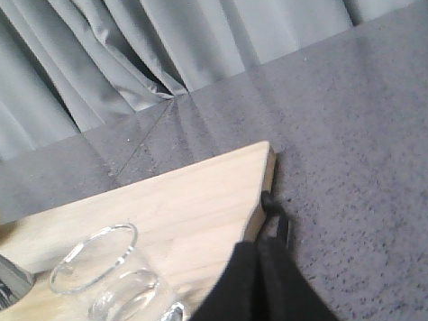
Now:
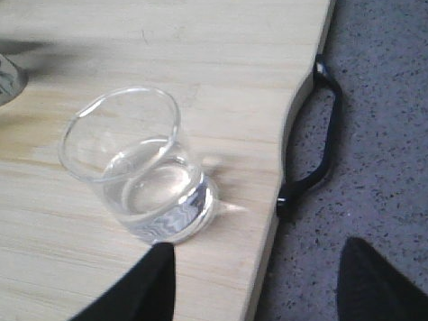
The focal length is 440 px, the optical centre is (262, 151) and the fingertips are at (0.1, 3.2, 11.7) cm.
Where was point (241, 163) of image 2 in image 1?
[207, 283]
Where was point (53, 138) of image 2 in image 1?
[54, 315]
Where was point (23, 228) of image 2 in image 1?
out of view
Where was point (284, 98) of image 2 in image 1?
[238, 227]
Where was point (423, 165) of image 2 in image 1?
[359, 245]
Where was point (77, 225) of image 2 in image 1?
out of view
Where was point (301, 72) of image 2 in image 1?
[250, 206]
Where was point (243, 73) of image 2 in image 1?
[206, 220]
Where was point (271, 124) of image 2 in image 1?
[230, 247]
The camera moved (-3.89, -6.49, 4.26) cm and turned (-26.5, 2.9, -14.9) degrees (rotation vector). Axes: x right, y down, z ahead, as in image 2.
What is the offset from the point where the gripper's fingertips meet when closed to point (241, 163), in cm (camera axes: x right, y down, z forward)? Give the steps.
In image 1: (207, 283)
Lens distortion: small
Without the rotation = (207, 283) rotated by (26.5, -2.9, 14.9) degrees = (180, 56)
Shift in y = 56 − 163 = -107 px
Pixels from centre = 56 − 151 = -95 px
Depth = (focal length × move down − pixels from centre × move ahead) / shift = (440 × (-6.49) − (-95) × 4.26) / (-107) = (-2855.6 − (-404.7)) / (-107) = -2450.9 / (-107) = 22.9 cm
Right of the camera = (x − centre x) × depth / focal length = (241 − 262) × 22.9 / 440 = -1.1 cm
Down from the camera = (y − centre y) × depth / focal length = (163 − 151) × 22.9 / 440 = 0.6 cm
Offset = (right, down, depth) − fingertips = (-1.1, 0.6, 22.9) − (0.1, 3.2, 11.7) = (-1.2, -2.6, 11.2) cm
Is that point where the fingertips would close? no
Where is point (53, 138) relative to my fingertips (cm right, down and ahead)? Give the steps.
In image 1: (54, 315)
Lens distortion: small
Without the rotation = (54, 315) rotated by (26.5, -2.9, 14.9) degrees = (25, 47)
Shift in y = 47 − 138 = -91 px
Pixels from centre = 47 − 151 = -104 px
Depth = (focal length × move down − pixels from centre × move ahead) / shift = (440 × (-6.49) − (-104) × 4.26) / (-91) = (-2855.6 − (-443.04)) / (-91) = -2412.56 / (-91) = 26.5 cm
Right of the camera = (x − centre x) × depth / focal length = (53 − 262) × 26.5 / 440 = -12.6 cm
Down from the camera = (y − centre y) × depth / focal length = (138 − 151) × 26.5 / 440 = -0.8 cm
Offset = (right, down, depth) − fingertips = (-12.6, -0.8, 26.5) − (0.1, 3.2, 11.7) = (-12.7, -4.0, 14.8) cm
Is that point where the fingertips would close? no
